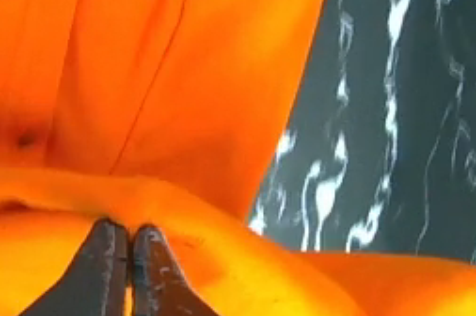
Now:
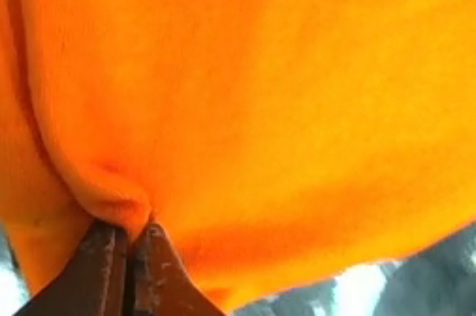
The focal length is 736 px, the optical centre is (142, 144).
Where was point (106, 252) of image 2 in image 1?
on the gripper
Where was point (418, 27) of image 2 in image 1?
out of view
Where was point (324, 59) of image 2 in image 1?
out of view
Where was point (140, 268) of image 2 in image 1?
on the gripper
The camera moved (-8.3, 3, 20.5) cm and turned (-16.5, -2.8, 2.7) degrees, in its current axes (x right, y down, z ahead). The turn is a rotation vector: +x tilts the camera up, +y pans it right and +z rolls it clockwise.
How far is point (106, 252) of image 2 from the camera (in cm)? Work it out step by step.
In image 1: it moves with the camera, so can't triangulate
Depth by eye ≈ 12.0 cm
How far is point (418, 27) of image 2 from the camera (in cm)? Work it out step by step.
In image 1: out of view, so can't triangulate
Depth by eye ≈ 16.8 cm
